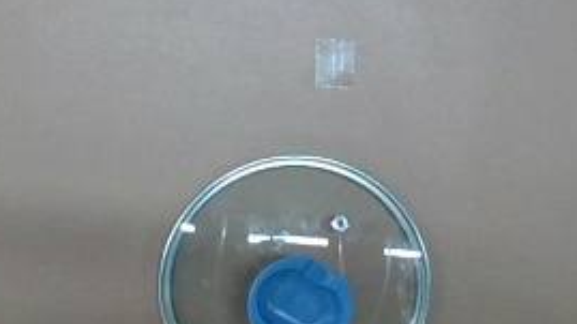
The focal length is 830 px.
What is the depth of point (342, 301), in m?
0.479
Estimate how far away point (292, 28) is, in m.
0.516
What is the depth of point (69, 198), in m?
0.527
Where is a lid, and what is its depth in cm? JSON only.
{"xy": [297, 314], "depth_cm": 47.7}
